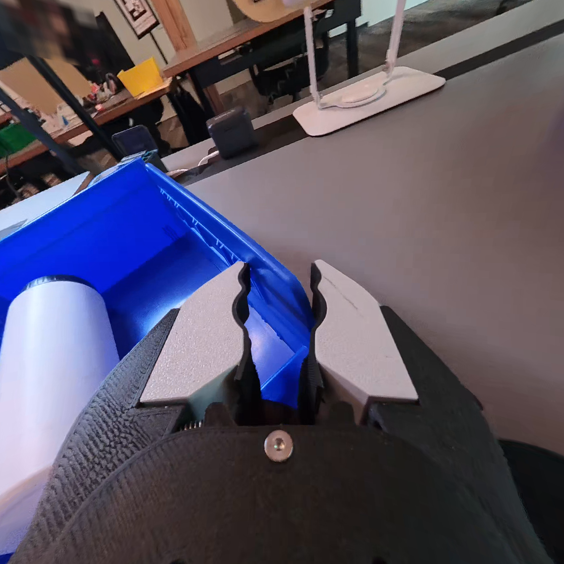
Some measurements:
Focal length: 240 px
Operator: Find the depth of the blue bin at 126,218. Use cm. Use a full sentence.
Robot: The depth at the blue bin at 126,218 is 27.8 centimetres.
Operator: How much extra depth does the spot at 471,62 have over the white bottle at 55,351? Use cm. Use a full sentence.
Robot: Subtracting the depth of the white bottle at 55,351 from that of the spot at 471,62 gives 23.0 centimetres.
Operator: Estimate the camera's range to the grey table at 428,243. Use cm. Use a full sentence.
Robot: From where the picture was taken, the grey table at 428,243 is about 21.2 centimetres away.
